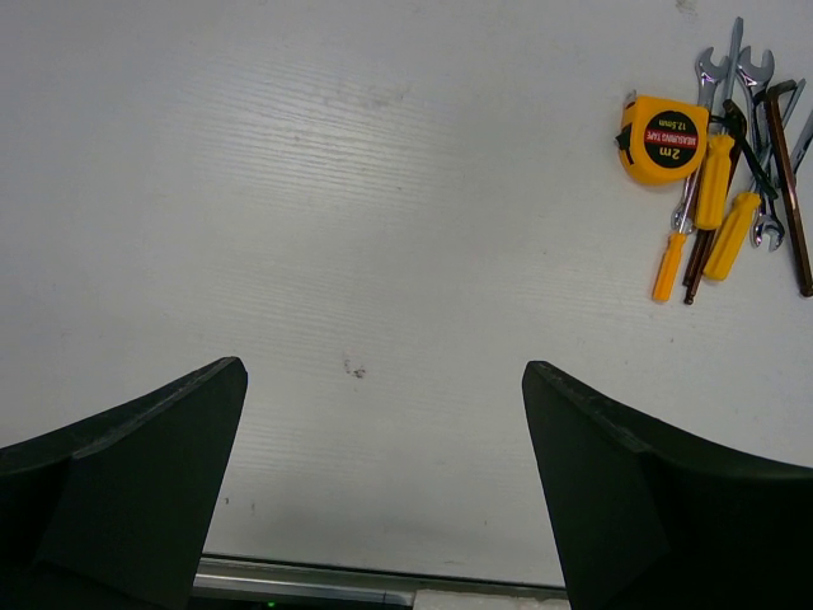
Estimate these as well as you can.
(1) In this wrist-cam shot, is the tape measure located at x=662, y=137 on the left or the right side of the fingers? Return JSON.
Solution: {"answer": "right"}
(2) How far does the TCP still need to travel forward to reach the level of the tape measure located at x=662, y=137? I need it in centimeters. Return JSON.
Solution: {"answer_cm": 22.5}
